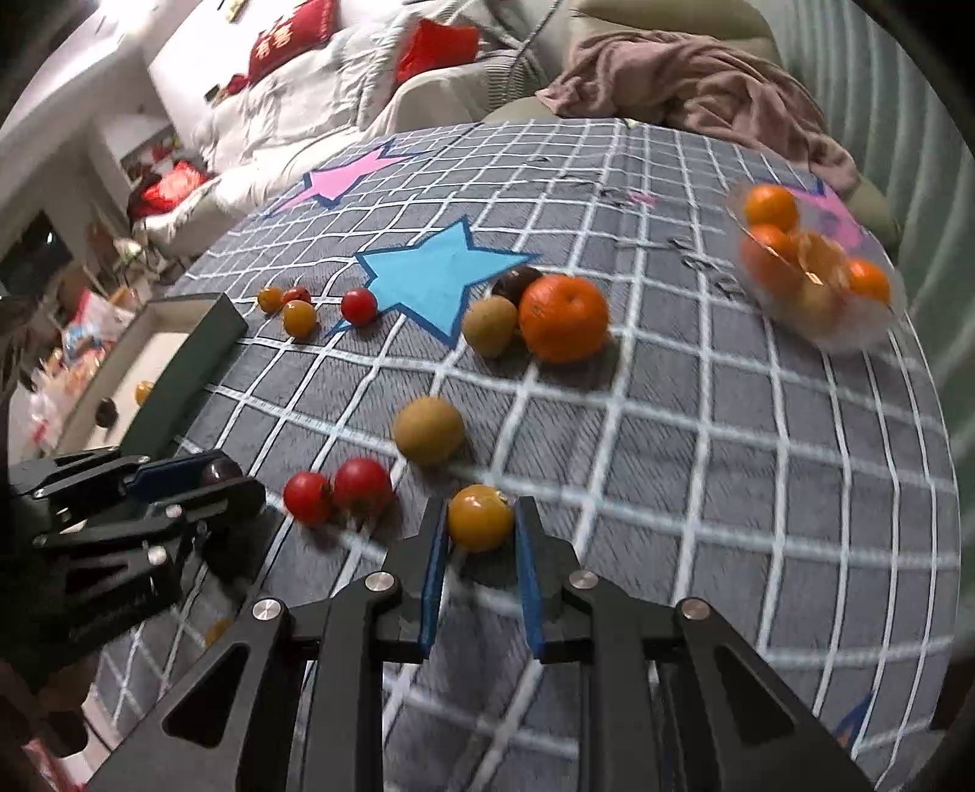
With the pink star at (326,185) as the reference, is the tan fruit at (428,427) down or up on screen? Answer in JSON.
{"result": "down"}
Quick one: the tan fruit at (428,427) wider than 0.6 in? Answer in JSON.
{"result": true}
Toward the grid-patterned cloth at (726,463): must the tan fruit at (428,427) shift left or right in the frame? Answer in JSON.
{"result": "right"}
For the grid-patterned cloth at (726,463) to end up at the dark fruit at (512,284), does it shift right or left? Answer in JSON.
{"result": "left"}
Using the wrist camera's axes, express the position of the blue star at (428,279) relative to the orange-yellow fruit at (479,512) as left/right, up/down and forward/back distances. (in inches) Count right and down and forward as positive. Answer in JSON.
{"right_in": -1.2, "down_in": -4.4, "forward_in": 4.2}
